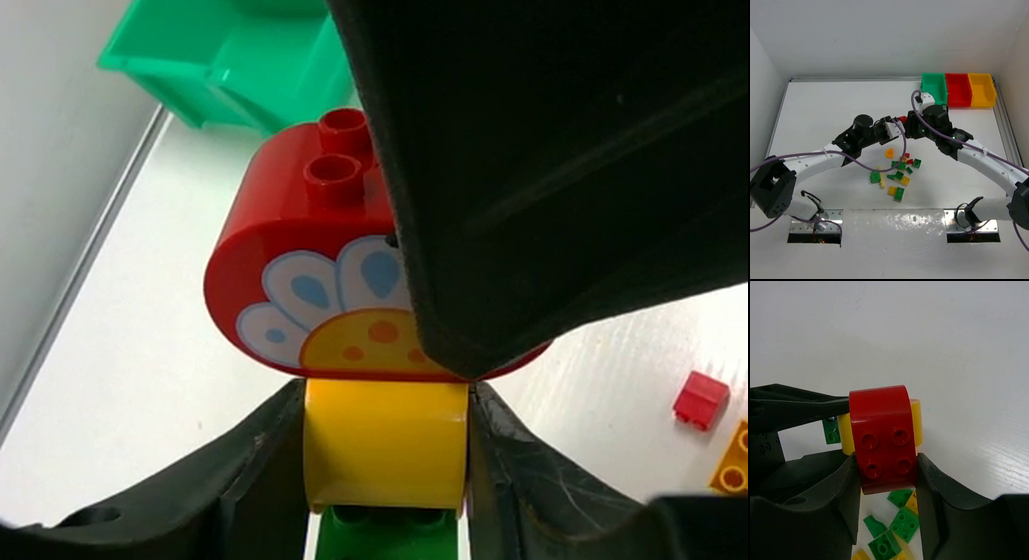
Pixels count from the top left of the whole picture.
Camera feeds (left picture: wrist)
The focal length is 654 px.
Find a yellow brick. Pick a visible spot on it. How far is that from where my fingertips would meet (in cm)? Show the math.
Where the fingertips would meet: pixel (386, 395), depth ~ 14.9 cm
Yellow brick: pixel (383, 438), depth ~ 12.5 cm
Ahead = object depth - fingertip depth = 12.5 - 14.9 = -2.4 cm
Right of the fingertips ~ 0.0 cm
Down from the fingertips ~ 0.5 cm
Total distance = sqrt(ahead**2 + right**2 + down**2) = sqrt((-2.4)**2 + 0.0**2 + 0.5**2) = 2.5 cm
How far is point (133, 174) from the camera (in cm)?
56.2
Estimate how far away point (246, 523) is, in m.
0.090
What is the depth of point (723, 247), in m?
0.077
